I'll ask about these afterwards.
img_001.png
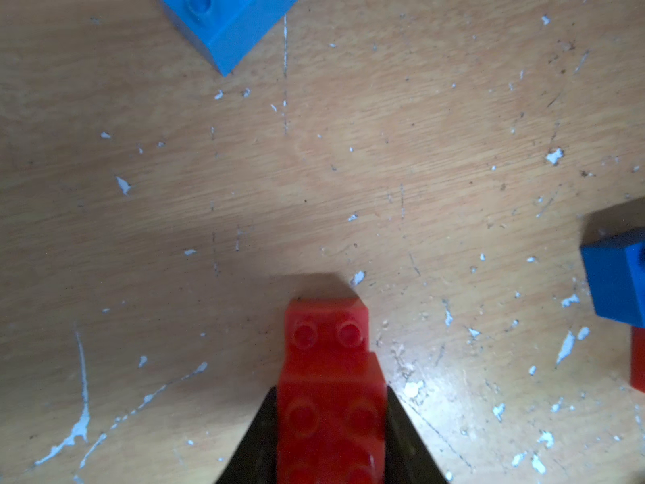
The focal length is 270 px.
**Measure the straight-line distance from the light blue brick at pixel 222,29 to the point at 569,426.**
21.5 centimeters

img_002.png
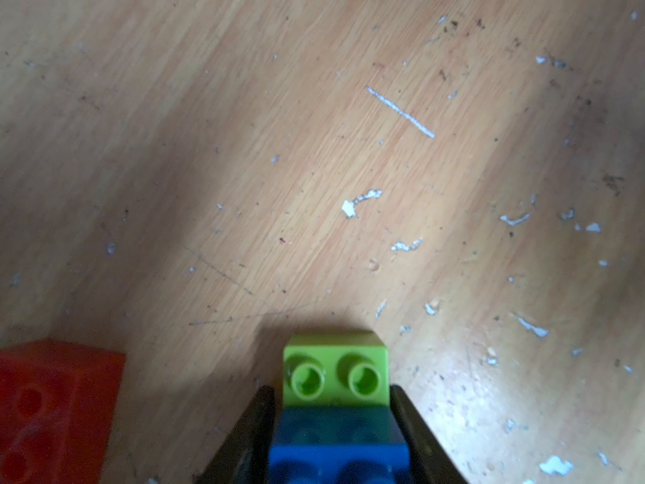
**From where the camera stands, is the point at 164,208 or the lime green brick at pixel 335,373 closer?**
the lime green brick at pixel 335,373

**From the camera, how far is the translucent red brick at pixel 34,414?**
7.7 centimeters

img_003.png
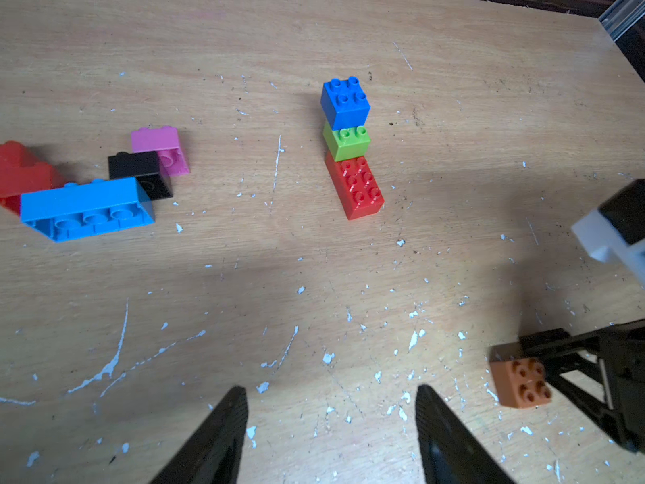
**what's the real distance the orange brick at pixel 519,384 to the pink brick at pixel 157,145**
32.3 centimeters

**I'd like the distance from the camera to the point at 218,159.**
24.4 centimeters

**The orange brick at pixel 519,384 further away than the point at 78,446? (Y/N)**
Y

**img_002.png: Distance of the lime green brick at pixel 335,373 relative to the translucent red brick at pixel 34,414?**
8.6 centimeters

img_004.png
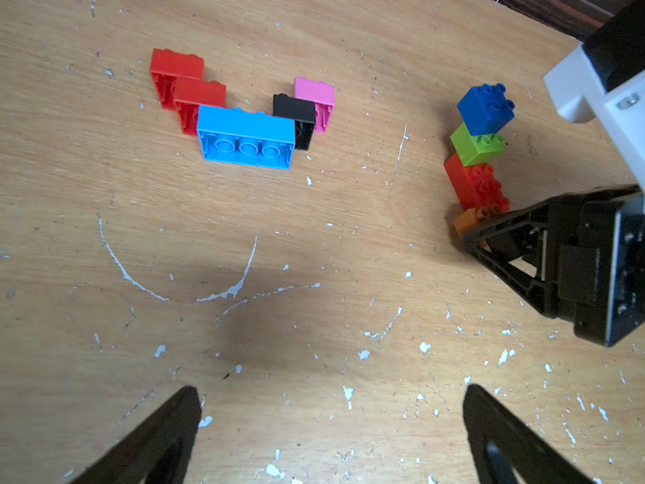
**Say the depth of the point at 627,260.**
11.9 centimeters

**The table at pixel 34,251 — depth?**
15.9 centimeters

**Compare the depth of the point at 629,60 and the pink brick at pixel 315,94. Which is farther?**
the pink brick at pixel 315,94

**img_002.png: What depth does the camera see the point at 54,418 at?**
7.8 centimeters

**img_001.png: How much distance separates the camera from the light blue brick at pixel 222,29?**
9.7 centimeters

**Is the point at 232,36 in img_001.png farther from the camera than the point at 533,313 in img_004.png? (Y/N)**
N

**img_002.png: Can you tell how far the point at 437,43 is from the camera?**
10.8 centimeters

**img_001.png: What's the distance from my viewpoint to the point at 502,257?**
12.1 centimeters

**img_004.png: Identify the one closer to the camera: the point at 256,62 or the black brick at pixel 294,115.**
the black brick at pixel 294,115

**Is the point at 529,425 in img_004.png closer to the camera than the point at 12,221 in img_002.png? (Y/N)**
N

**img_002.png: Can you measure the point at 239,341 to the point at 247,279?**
2.1 centimeters

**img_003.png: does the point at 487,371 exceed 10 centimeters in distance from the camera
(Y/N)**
Y

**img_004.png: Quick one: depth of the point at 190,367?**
16.2 centimeters

